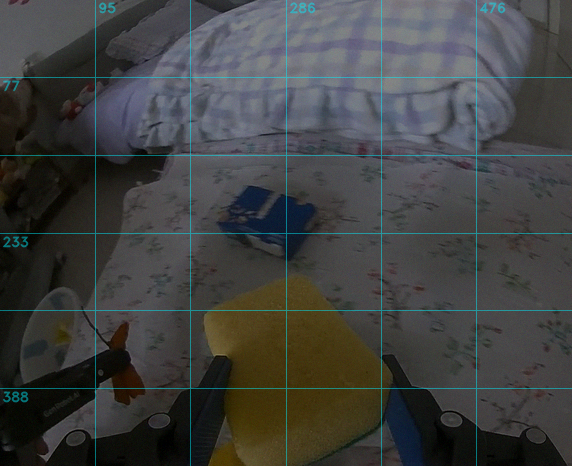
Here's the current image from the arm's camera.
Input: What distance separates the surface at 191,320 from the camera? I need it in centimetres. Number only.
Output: 28
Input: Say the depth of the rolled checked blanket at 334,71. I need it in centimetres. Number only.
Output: 31
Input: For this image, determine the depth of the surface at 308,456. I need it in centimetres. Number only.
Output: 8
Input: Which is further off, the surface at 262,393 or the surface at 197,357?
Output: surface at 197,357
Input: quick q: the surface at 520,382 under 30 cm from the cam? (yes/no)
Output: Yes
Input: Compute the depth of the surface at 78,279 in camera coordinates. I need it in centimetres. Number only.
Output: 94
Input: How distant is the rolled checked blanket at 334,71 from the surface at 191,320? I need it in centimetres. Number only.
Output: 31
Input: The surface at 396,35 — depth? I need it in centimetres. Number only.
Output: 26
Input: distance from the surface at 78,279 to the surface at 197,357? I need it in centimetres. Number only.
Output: 98
